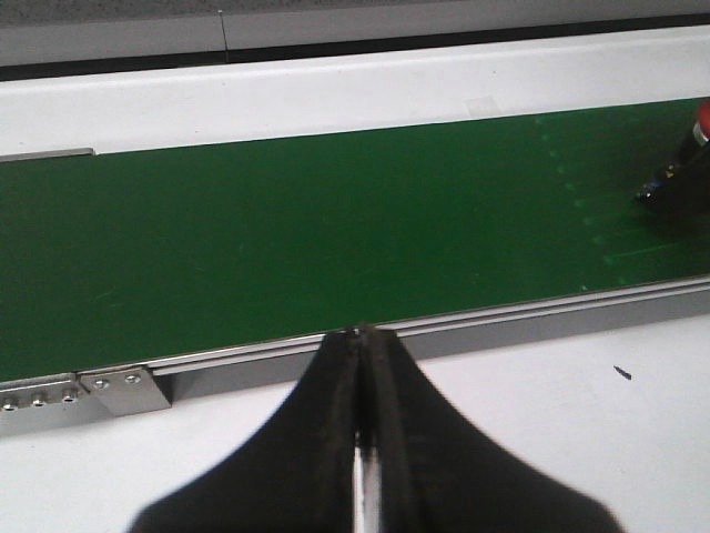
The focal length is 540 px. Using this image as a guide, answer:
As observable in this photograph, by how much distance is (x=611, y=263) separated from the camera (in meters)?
0.34

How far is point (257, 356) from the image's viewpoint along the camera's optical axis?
12.08 inches

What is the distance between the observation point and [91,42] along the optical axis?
1.566 ft

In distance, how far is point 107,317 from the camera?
0.977ft

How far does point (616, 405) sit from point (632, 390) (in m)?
0.02

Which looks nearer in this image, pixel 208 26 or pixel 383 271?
pixel 383 271

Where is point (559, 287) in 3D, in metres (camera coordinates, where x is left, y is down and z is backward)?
(-0.122, 0.027, -0.328)

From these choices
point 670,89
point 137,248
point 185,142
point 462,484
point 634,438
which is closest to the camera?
point 462,484

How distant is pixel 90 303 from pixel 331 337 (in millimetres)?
235

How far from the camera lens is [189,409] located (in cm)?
34.2

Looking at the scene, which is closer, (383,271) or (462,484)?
(462,484)

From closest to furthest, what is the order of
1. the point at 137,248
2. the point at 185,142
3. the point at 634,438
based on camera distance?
the point at 137,248, the point at 634,438, the point at 185,142

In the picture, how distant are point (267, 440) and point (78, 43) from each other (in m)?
0.50

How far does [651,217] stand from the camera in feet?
1.19

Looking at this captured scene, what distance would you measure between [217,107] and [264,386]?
0.846 feet

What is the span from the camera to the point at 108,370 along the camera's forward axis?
283 mm

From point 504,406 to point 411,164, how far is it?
0.564 feet

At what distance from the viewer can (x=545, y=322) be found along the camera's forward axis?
39.3 cm

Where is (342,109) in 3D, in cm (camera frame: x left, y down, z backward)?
(1.2, -12.0, -49.4)

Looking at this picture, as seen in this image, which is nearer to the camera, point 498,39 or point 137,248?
point 137,248

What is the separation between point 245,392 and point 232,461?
296mm

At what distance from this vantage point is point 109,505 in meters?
0.31

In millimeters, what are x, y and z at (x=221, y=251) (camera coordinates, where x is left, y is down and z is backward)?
(81, 6, -326)
